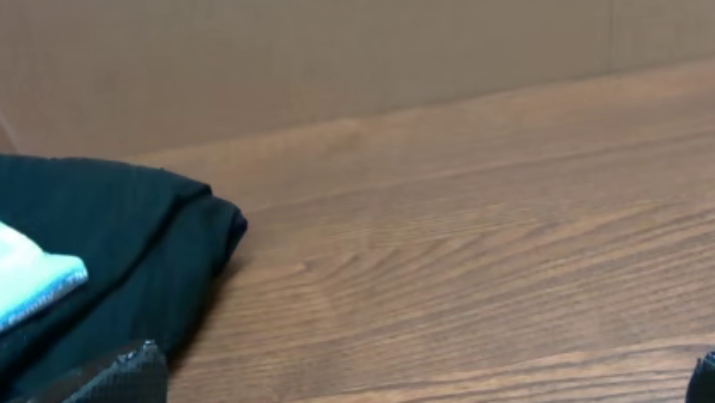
[request] Range to the spot at x=366, y=306? Measure in centimeters.
[reply] 35.7 cm
[request] Depth reading at the spot at x=662, y=335? Measure in centimeters.
[reply] 28.0 cm
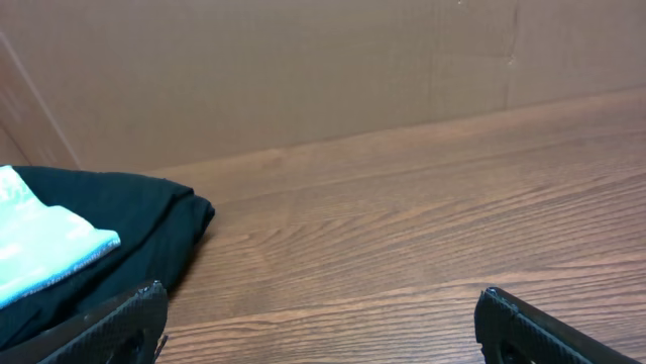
[request] Range to the spot at x=415, y=210? Measure in centimeters.
[reply] 39.0 cm
[request] Depth reading at the spot at x=466, y=330? Measure in centimeters.
[reply] 25.2 cm
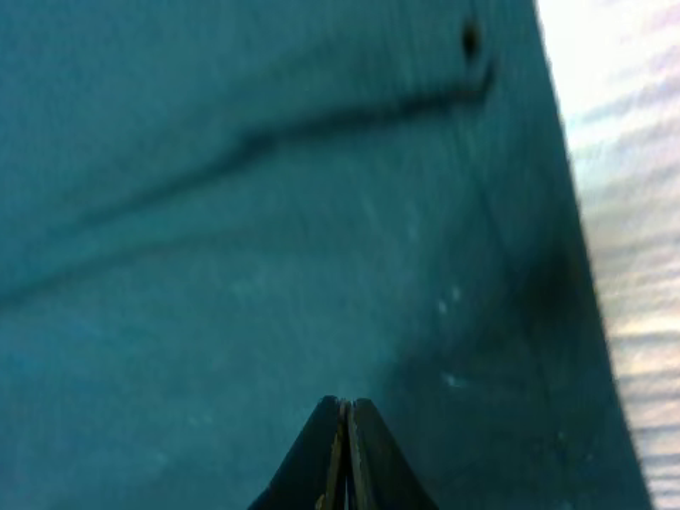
[request] Range to the spot at x=349, y=155? Measure in centimeters.
[reply] 15.4 cm
[request] Depth reading at the spot at x=411, y=114? Measure in centimeters.
[reply] 14.8 cm
